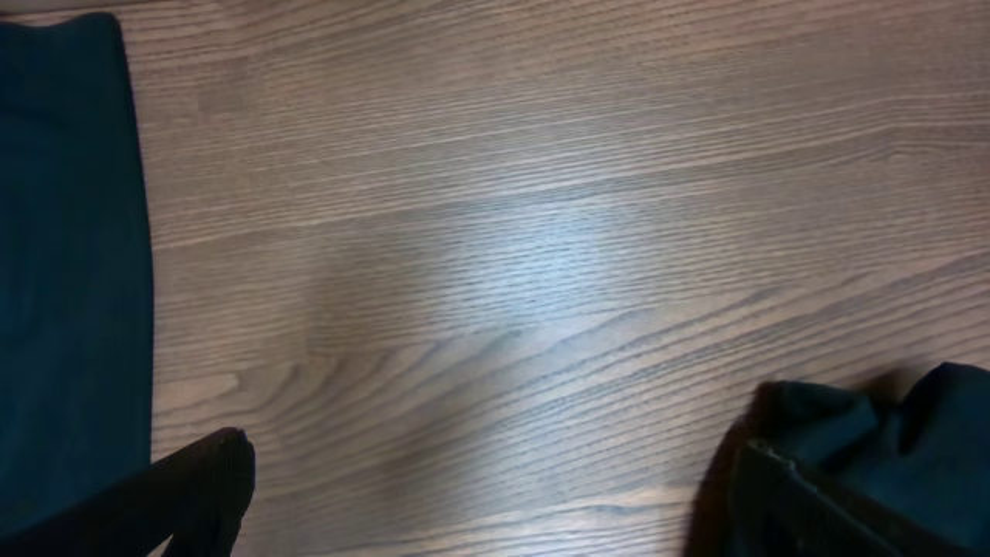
(1) Relative to the TCP, is the cloth @ x=78, y=302 off to the right? (yes/no)
Solution: No
